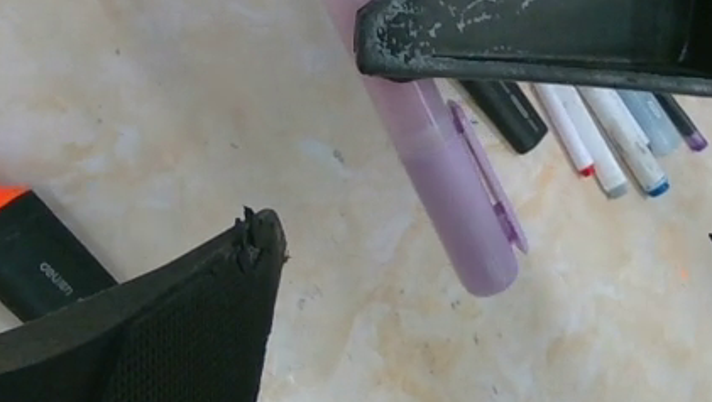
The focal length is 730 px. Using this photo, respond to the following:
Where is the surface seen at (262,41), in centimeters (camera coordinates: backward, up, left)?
(-31.9, 6.8, 3.8)

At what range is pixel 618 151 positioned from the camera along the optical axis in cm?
40.1

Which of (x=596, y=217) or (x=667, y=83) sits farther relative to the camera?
(x=596, y=217)

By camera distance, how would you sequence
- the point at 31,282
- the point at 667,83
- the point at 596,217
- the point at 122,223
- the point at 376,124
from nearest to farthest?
the point at 667,83
the point at 31,282
the point at 122,223
the point at 376,124
the point at 596,217

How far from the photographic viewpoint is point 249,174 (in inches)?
11.84

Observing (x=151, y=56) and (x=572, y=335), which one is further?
(x=572, y=335)

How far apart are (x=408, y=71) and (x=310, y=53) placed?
0.190m

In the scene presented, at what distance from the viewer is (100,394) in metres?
0.090

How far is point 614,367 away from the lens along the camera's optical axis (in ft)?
1.185

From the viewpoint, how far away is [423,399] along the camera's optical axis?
1.013ft

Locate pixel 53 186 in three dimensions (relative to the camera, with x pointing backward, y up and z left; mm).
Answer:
(-268, 6, 99)

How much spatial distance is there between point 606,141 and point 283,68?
19.1 centimetres

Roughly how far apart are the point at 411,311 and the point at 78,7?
0.572 feet

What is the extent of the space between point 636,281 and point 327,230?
182 mm

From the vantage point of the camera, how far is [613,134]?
39.6 cm

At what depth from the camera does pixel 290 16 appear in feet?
1.074

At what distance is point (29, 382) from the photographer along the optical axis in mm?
78

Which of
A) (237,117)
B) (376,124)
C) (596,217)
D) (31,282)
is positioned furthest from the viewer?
(596,217)

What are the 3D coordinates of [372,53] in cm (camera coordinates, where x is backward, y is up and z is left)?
(-14.3, 2.9, -0.4)

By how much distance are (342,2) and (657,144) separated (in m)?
0.316

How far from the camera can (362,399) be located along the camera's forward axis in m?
0.297

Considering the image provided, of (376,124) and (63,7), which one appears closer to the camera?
(63,7)
